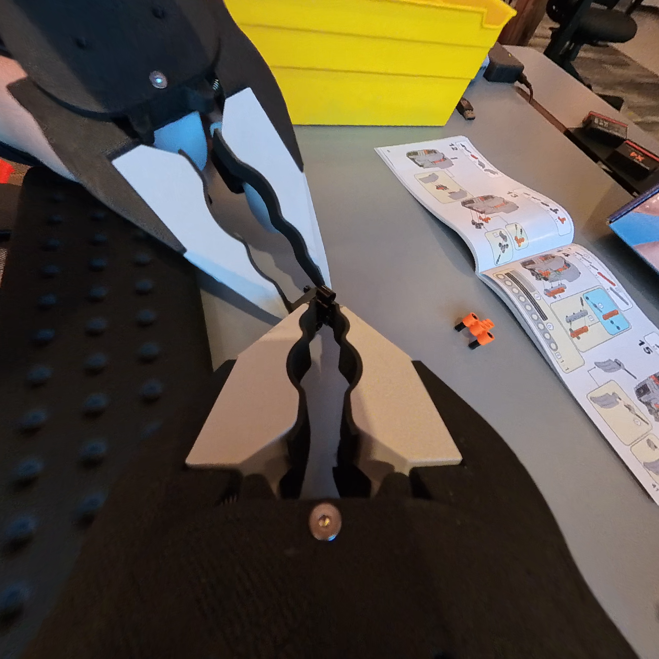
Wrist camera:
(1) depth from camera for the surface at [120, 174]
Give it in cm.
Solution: 10.9 cm.
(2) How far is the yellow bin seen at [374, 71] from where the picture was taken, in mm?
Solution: 269 mm.
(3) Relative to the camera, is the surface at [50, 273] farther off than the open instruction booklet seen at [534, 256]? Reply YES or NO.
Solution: NO.
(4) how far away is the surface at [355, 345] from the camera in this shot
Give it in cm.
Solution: 10.2 cm.
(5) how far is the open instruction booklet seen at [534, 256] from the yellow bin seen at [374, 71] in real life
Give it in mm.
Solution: 234 mm.
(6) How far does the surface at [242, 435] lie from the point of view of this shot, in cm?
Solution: 7.0 cm.
